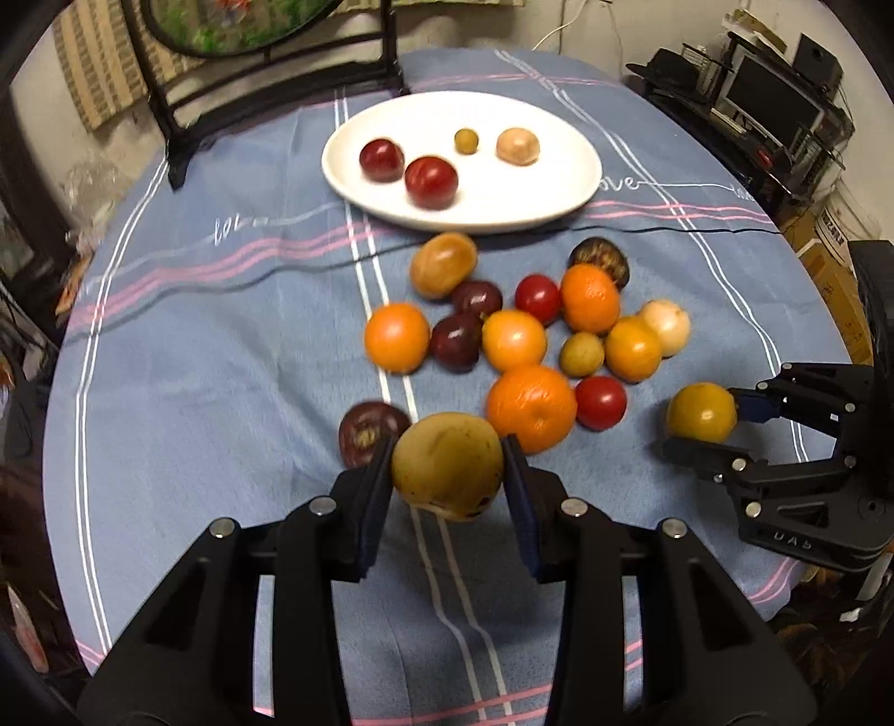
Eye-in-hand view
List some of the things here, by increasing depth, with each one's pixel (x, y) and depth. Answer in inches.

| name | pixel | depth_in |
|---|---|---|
| pale beige round fruit | [450, 466] | 3.8 |
| dark purple fruit | [361, 429] | 6.6 |
| red round fruit | [602, 401] | 6.7 |
| pale beige round fruit | [583, 354] | 7.4 |
| dark purple fruit | [455, 342] | 7.4 |
| pale beige round fruit | [671, 324] | 7.4 |
| brown oval fruit | [446, 260] | 7.8 |
| red round fruit | [536, 295] | 7.9 |
| dark purple fruit | [482, 299] | 7.9 |
| brown oval fruit | [600, 252] | 8.6 |
| red round fruit | [431, 182] | 9.0 |
| red round fruit | [381, 159] | 9.7 |
| white oval plate | [494, 195] | 10.5 |
| pale beige round fruit | [516, 146] | 10.7 |
| black metal stand | [271, 92] | 13.0 |

